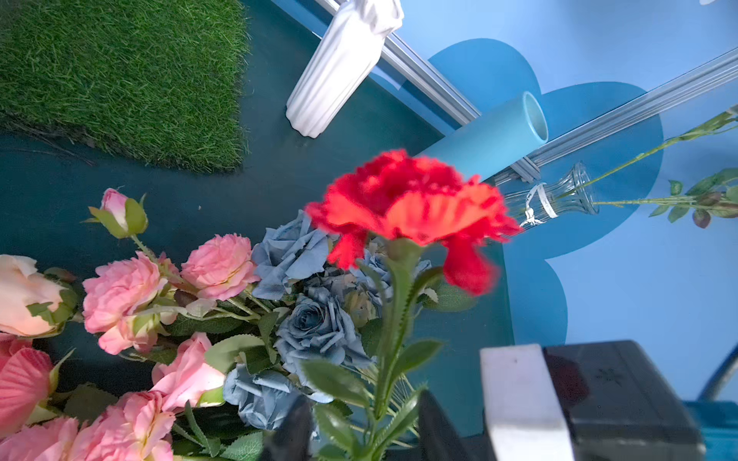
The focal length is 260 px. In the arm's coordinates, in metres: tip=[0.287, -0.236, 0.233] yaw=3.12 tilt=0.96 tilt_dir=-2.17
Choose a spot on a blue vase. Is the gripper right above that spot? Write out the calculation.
Blue vase: pixel (501, 136)
Going straight down, the gripper lands at: (252, 362)
Gap right in the picture ~ 0.253 m
Gap up in the picture ~ 0.251 m
Picture right, in the arm's axes = (cos(yaw), sin(yaw)) = (cos(3.12), sin(3.12)) = (-1.000, 0.022)
Picture up, in the arm's axes = (-sin(yaw), cos(yaw)) = (-0.022, -1.000)
Move = gap right * picture right + gap up * picture up = 0.253 * (-1.000, 0.022) + 0.251 * (-0.022, -1.000) = (-0.259, -0.245) m
New position = tip + move = (0.287, -0.236) + (-0.259, -0.245) = (0.028, -0.481) m
Length of the move = sqrt((-0.259)**2 + (-0.245)**2) = 0.357 m
Lined up (within 0.02 m)? 0.357 >= 0.02, so no
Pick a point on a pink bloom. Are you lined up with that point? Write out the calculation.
Pink bloom: pixel (219, 267)
Going straight down, the gripper lands at: (252, 362)
Gap right in the picture ~ -0.032 m
Gap up in the picture ~ 0.069 m
Picture right, in the arm's axes = (cos(yaw), sin(yaw)) = (cos(3.12), sin(3.12)) = (-1.000, 0.022)
Picture up, in the arm's axes = (-sin(yaw), cos(yaw)) = (-0.022, -1.000)
Move = gap right * picture right + gap up * picture up = -0.032 * (-1.000, 0.022) + 0.069 * (-0.022, -1.000) = (0.030, -0.070) m
New position = tip + move = (0.287, -0.236) + (0.030, -0.070) = (0.317, -0.306) m
Length of the move = sqrt(0.030**2 + (-0.070)**2) = 0.076 m
Lined up (within 0.02 m)? 0.076 >= 0.02, so no
